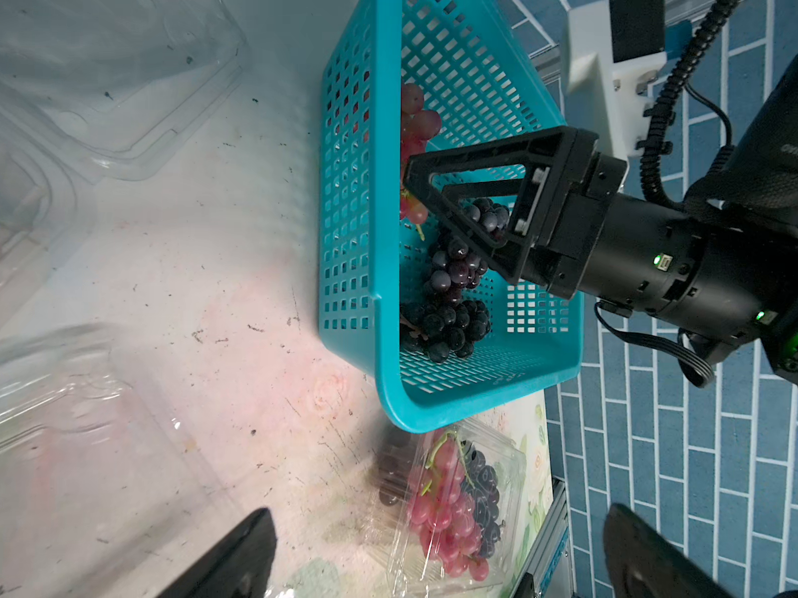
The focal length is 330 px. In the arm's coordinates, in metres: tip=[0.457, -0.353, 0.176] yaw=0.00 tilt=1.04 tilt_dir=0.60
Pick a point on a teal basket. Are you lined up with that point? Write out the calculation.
Teal basket: at (445, 44)
Going straight down, the gripper lands at: (210, 424)
Error right in the picture: about 0.117 m
Error up in the picture: about 0.246 m
Picture right, in the arm's axes = (cos(yaw), sin(yaw)) = (cos(0.00), sin(0.00)) = (1.000, 0.000)
Picture up, in the arm's axes = (-sin(yaw), cos(yaw)) = (0.000, 1.000)
Move = error right * picture right + error up * picture up = 0.117 * (1.000, 0.000) + 0.246 * (0.000, 1.000) = (0.117, 0.246) m
Target = tip + move = (0.457, -0.353) + (0.117, 0.246) = (0.574, -0.107) m
Length of the move = sqrt(0.117^2 + 0.246^2) = 0.272 m
Lined up (within 0.02 m)? 0.272 >= 0.02, so no
